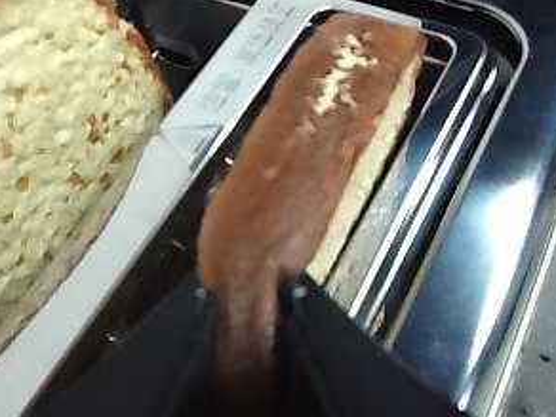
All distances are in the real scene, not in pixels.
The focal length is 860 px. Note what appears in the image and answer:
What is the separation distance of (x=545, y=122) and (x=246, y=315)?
103mm

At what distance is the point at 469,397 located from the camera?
159 mm

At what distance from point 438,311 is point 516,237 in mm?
25

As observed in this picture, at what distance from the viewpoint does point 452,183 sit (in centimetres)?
18.4

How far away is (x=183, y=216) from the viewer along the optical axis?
0.630ft

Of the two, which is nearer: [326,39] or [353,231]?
[326,39]

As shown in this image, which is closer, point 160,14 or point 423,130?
point 423,130

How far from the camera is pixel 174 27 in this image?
0.237 m

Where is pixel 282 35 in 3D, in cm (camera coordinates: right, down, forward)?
(0.1, -4.3, 21.4)

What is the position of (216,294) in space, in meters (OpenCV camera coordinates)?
(-0.008, 0.012, 0.120)

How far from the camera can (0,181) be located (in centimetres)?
18.4

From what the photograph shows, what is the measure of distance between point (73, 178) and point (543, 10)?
0.398ft

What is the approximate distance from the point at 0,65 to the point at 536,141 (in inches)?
4.53

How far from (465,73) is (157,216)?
0.257ft

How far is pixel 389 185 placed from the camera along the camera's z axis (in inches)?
7.14

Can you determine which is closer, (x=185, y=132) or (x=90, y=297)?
(x=90, y=297)

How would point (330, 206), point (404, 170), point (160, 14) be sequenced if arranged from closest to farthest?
point (330, 206), point (404, 170), point (160, 14)

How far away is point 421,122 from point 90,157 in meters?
0.078

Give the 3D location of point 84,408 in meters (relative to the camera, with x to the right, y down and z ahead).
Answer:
(-0.020, 0.020, 0.090)

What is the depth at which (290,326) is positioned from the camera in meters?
0.112

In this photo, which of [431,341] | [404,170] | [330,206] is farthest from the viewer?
[404,170]

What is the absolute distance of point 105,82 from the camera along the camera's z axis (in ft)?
0.673

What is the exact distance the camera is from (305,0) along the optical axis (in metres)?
0.219
